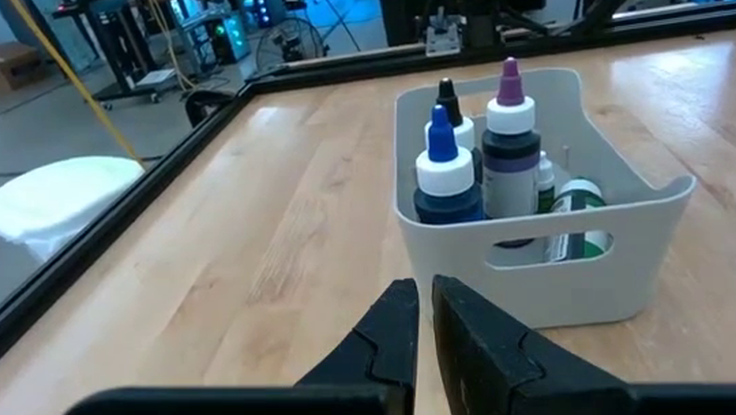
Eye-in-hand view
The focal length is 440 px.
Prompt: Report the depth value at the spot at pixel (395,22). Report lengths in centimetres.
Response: Approximately 105.3 cm.

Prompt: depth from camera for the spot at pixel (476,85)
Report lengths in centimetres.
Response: Looks like 35.3 cm.

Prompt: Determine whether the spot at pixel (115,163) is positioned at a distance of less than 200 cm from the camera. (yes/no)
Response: Yes

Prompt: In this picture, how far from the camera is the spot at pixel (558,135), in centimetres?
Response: Somewhere near 35.1 cm.

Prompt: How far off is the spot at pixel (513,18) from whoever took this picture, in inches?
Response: The spot at pixel (513,18) sits about 26.1 in away.

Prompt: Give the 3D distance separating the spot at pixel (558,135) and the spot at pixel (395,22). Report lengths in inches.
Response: About 31.6 in, straight-line.

